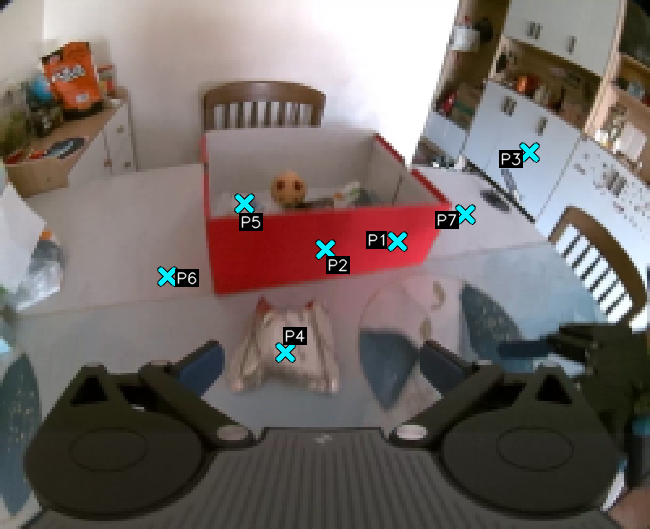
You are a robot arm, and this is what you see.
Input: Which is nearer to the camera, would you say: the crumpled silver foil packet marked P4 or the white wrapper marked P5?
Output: The crumpled silver foil packet
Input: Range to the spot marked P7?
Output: Roughly 0.545 m
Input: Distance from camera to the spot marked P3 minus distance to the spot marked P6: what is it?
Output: Roughly 1.449 m
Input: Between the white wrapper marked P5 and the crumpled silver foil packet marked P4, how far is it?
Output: Roughly 0.200 m
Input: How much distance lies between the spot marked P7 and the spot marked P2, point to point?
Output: Roughly 0.368 m
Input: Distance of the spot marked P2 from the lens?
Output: Roughly 0.321 m
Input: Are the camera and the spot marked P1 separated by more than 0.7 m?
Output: Nope
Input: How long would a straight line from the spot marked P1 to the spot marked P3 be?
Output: Roughly 2.230 m
